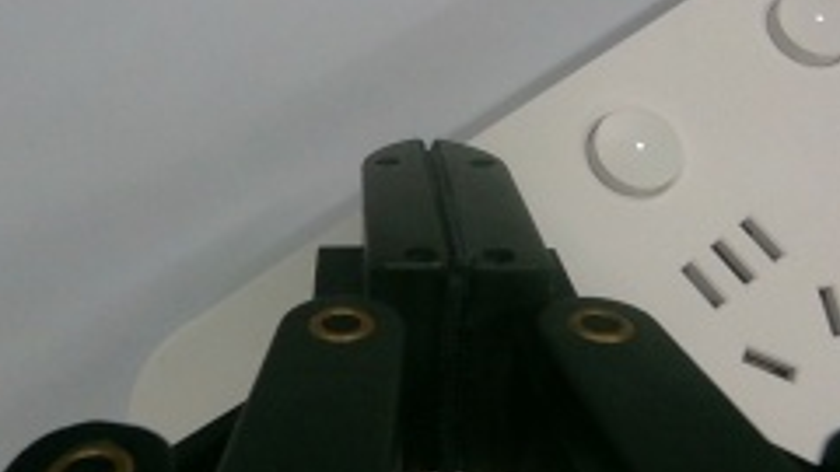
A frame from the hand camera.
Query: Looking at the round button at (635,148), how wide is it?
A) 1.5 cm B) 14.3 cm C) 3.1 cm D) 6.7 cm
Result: A)
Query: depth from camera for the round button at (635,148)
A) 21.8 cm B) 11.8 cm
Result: B)
